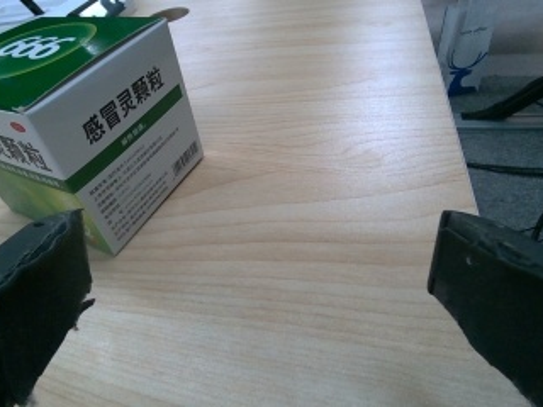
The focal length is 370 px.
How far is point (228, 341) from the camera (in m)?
0.13
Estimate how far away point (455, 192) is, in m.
0.15
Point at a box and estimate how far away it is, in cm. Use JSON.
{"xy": [73, 128], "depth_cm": 13.0}
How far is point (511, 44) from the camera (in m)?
1.78
